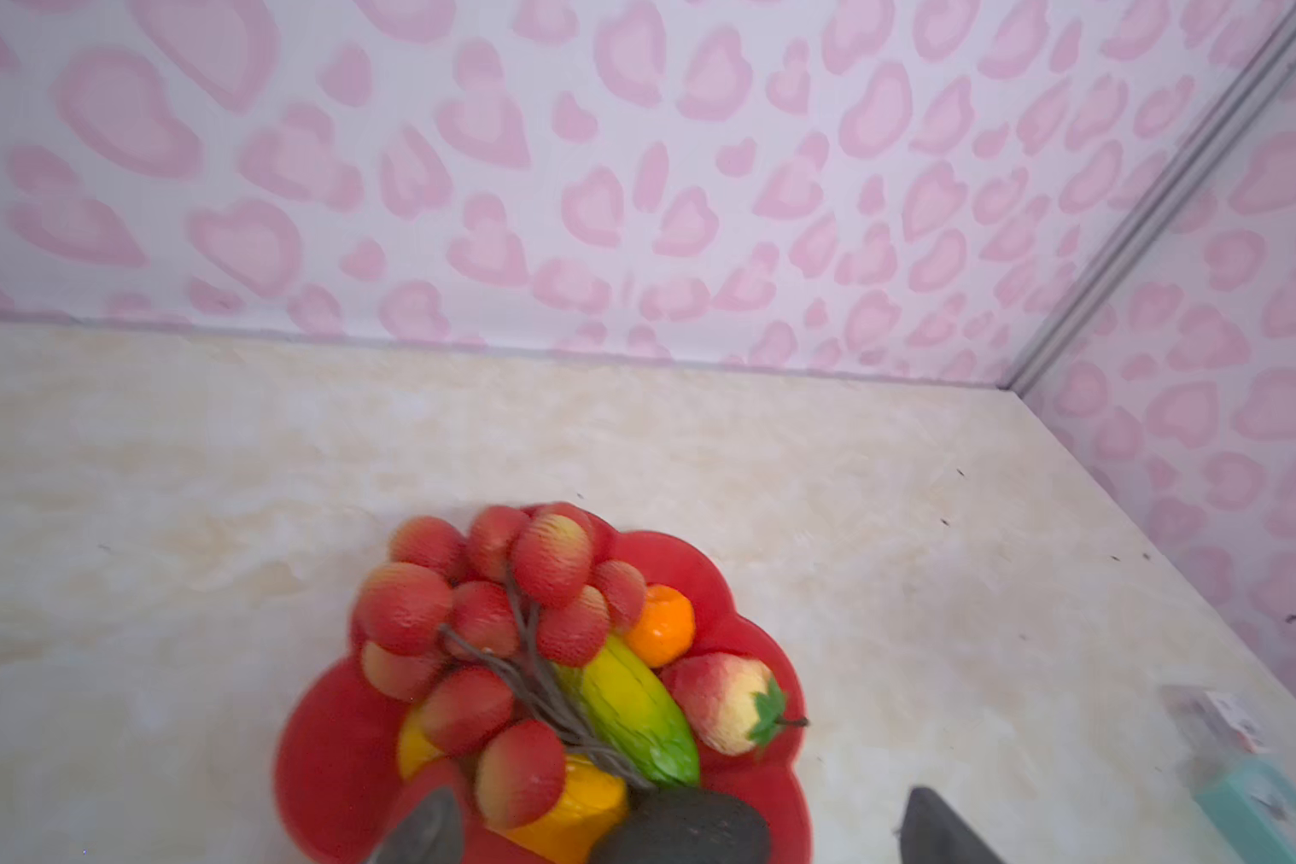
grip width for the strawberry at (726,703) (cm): 5.1
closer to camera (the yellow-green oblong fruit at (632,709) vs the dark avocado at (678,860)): dark avocado
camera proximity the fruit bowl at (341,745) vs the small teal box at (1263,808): fruit bowl
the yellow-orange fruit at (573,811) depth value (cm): 26.3
